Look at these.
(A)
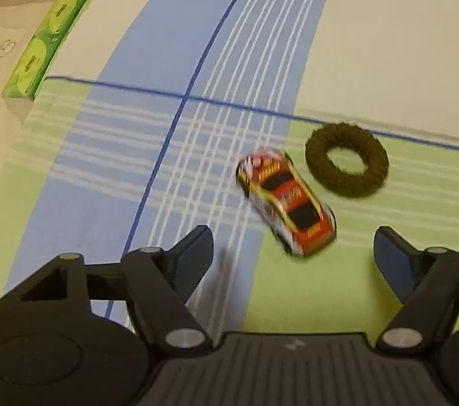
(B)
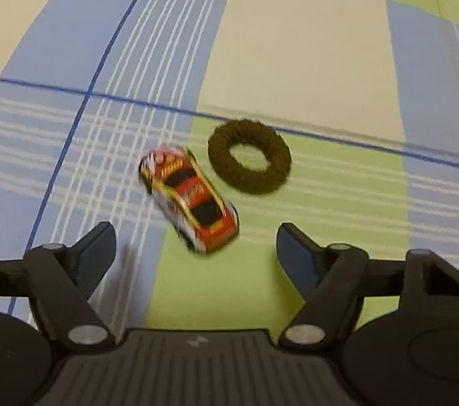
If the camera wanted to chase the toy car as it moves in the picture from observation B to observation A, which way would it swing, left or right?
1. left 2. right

2.

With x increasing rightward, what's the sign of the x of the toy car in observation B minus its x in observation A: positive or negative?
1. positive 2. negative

2.

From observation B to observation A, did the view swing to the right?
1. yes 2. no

2.

